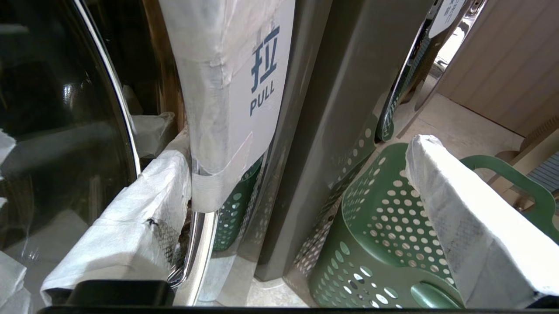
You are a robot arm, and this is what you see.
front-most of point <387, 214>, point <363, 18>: point <363, 18>
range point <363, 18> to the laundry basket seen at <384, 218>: 48.5 centimeters
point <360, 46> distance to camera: 21.9 centimeters
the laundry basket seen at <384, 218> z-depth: 60.0 centimeters
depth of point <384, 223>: 60.6 centimeters
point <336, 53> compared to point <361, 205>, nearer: point <336, 53>
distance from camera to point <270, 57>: 13.7 centimeters
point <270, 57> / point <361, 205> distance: 53.4 centimeters
